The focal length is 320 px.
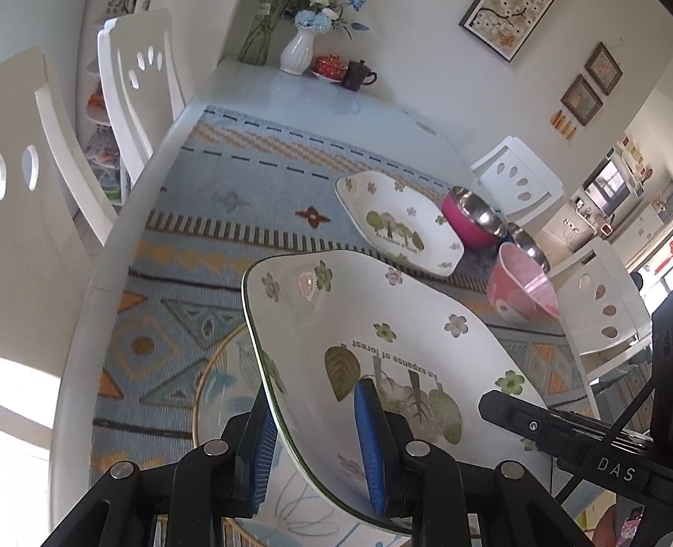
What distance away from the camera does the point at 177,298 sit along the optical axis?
237mm

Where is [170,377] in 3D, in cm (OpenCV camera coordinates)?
(-11.9, 7.3, 19.5)

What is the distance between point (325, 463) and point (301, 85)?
0.91 m

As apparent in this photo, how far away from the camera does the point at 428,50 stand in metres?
0.89

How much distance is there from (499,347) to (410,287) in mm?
80

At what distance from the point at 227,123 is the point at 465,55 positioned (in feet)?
3.21

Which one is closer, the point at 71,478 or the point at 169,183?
the point at 71,478

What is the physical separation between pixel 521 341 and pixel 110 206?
664 millimetres

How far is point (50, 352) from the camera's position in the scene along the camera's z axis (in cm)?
24.6

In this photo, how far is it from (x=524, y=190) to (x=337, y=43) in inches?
31.24

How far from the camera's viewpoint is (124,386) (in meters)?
0.17

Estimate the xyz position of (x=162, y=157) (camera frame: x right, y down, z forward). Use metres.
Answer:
(-0.219, -0.156, 0.345)

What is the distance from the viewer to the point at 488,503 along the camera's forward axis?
0.191ft

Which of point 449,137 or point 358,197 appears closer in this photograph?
point 358,197

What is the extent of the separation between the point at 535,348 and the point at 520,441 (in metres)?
0.34

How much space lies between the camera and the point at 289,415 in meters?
0.10

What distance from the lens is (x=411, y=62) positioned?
928mm

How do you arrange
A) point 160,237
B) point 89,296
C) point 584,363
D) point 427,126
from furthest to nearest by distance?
1. point 427,126
2. point 584,363
3. point 160,237
4. point 89,296

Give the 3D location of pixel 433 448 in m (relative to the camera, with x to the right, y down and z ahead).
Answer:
(0.027, 0.047, 0.073)

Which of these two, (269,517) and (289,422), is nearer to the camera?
(289,422)

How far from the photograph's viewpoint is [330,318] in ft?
0.57

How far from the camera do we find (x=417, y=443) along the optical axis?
7.6 centimetres

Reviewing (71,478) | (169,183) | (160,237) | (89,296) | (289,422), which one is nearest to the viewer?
(289,422)
